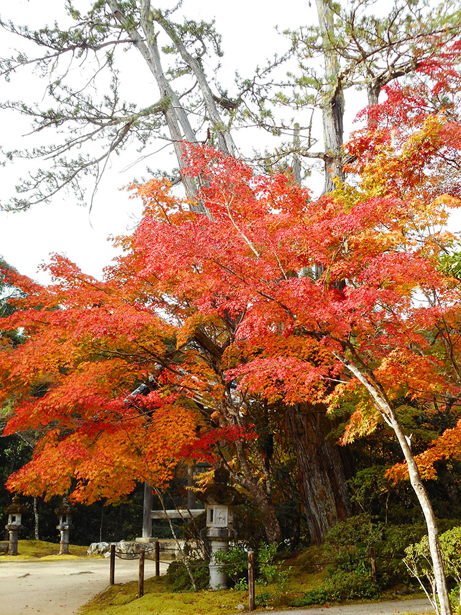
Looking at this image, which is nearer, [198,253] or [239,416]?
[198,253]

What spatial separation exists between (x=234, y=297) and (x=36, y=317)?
4145 mm

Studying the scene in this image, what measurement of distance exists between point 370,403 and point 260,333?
6.58ft

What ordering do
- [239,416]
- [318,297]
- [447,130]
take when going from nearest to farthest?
[318,297] → [447,130] → [239,416]

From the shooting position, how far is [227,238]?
25.5 ft

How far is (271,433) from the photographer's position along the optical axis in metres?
11.4

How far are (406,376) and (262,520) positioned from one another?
4206mm

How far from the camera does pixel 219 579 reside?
8336 millimetres

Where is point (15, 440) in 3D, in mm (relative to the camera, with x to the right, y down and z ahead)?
(-8791, 5405, 20172)

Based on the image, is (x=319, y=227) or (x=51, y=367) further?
(x=51, y=367)

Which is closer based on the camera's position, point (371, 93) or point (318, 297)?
point (318, 297)

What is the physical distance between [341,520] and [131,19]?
12.7 metres

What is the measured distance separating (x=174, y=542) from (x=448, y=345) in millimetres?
11655

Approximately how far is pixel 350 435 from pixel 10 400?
993 cm

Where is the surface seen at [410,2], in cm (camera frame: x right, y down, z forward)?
(318, -538, 873)

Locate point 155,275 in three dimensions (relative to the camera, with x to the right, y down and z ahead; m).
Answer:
(-1.42, -0.62, 9.43)

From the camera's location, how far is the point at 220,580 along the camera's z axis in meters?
8.33

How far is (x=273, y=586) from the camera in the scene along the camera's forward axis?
775 cm

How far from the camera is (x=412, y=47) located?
898cm

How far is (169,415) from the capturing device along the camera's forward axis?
30.7 feet

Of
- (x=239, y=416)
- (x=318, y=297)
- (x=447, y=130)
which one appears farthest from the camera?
(x=239, y=416)

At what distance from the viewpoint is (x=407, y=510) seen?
941 cm

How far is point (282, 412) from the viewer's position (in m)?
10.8
